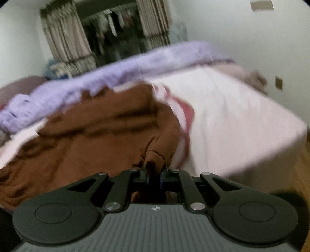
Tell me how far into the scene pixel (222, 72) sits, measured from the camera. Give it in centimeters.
58.1 cm
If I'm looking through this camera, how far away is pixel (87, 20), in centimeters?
228.2 cm
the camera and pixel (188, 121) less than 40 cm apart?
Yes
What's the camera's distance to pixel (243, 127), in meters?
0.246 m
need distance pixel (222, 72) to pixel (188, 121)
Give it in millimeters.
440 mm
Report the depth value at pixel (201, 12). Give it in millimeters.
1401 mm
